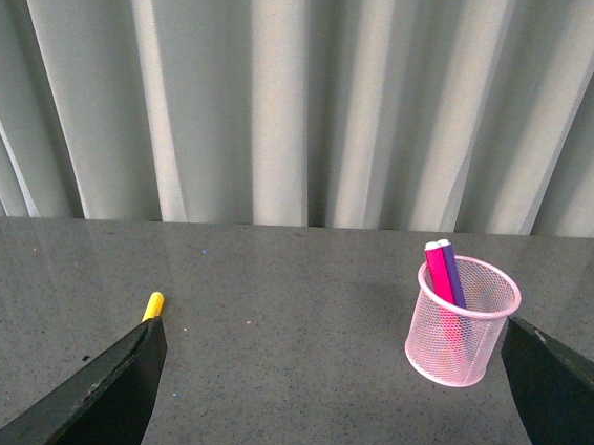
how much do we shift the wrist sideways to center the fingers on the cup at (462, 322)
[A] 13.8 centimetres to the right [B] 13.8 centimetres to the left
A
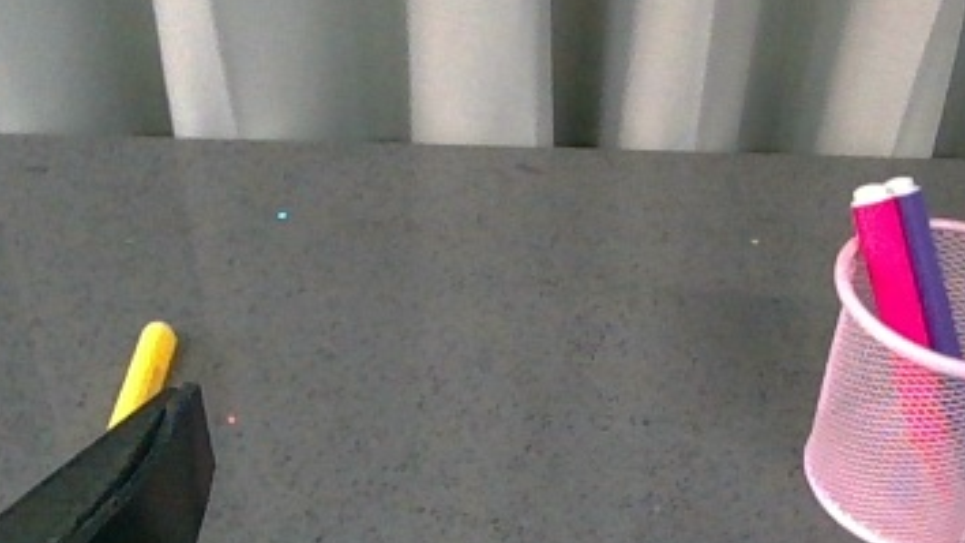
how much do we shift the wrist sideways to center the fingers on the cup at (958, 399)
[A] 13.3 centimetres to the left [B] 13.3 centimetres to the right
B
